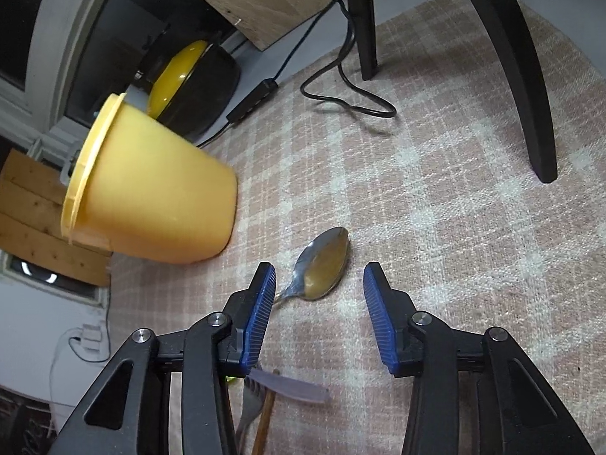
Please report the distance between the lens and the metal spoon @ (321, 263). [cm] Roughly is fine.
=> 13cm from the camera.
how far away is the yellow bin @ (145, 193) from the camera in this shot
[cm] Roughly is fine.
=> Looks like 15cm.
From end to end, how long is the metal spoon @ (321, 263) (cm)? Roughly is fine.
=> Around 4cm long.
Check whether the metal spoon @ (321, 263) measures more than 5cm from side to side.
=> no
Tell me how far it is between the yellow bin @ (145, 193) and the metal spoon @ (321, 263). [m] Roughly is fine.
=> Looks like 0.13m.
